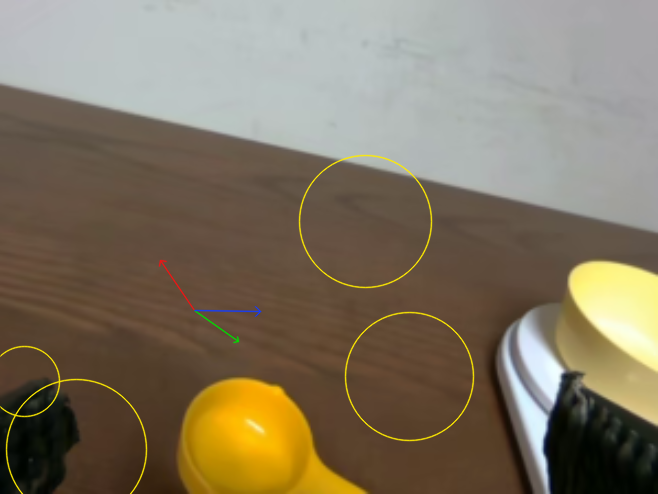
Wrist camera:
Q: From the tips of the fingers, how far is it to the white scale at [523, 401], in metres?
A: ~0.260 meters.
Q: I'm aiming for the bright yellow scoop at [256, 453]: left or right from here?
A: Left.
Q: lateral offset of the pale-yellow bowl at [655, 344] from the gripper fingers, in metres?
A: 0.239 meters right.
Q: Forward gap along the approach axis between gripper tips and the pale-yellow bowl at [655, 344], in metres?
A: ~0.208 meters.
